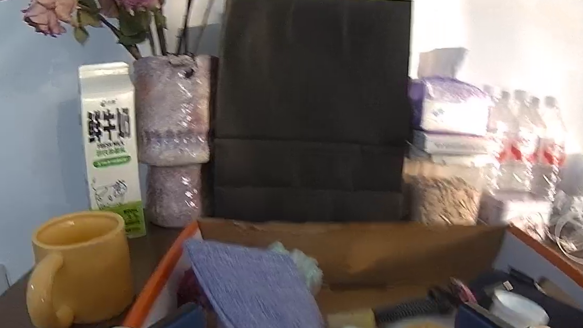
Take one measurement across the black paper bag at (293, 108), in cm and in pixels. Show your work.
Actual size ≈ 26.2 cm
Edges: (214, 107), (411, 111)
Size in the image = √((411 - 214)² + (111 - 107)²) = 197 px
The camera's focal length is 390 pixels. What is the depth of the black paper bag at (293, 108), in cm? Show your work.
Distance from the camera = focal length × actual size / size in the image = 390 × 26.2 / 197 = 51.9 cm
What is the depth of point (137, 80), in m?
0.46
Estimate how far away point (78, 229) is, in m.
0.34
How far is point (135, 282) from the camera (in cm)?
37.8
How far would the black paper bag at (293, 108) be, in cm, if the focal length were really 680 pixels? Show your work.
Distance from the camera = focal length × actual size / size in the image = 680 × 26.2 / 197 = 90.4 cm
